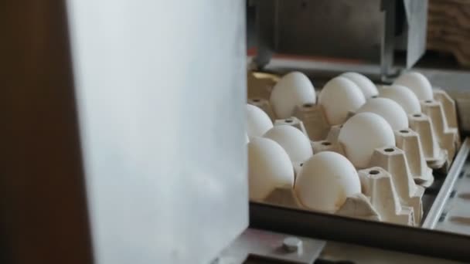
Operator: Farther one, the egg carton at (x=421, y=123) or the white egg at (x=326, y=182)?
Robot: the egg carton
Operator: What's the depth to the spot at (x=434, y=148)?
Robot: around 86.7 centimetres
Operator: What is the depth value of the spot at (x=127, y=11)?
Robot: around 49.3 centimetres
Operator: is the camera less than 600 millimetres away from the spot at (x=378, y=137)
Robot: no
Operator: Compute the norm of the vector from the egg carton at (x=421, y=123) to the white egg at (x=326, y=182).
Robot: around 19.7 centimetres
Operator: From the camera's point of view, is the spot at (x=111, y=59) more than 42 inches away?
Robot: no
